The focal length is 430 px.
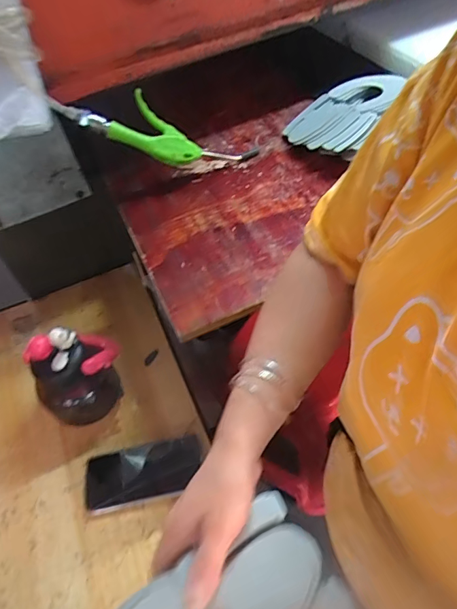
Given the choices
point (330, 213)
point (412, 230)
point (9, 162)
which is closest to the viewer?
point (412, 230)

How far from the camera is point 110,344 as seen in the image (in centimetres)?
66.4

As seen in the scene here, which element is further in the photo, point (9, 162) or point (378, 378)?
point (9, 162)

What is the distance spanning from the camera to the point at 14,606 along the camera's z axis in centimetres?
52.4

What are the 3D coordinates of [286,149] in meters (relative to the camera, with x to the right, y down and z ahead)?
(0.091, -0.243, 0.678)

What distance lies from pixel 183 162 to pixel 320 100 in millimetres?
241

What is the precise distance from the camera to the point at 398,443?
0.914ft

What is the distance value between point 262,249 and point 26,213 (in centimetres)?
42.8

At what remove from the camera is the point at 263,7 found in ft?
2.267

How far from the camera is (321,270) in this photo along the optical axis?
1.206 ft

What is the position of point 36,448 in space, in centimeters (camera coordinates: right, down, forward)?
(-28.7, 21.6, 64.5)

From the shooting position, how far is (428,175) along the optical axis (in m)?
0.263

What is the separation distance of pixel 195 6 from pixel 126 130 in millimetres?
263

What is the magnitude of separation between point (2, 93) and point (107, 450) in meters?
0.510

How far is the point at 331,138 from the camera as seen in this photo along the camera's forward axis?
2.025 ft

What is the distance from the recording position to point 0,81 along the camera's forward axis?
57.9 cm

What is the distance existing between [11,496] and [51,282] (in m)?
0.393

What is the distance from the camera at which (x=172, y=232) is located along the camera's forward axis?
1.915 feet

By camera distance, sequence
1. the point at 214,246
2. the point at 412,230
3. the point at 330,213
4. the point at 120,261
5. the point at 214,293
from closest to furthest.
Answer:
the point at 412,230 < the point at 330,213 < the point at 214,293 < the point at 214,246 < the point at 120,261

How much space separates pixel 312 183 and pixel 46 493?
0.577m

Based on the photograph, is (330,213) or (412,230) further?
(330,213)

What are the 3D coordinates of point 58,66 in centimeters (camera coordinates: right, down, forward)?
(-22.0, -30.8, 55.8)
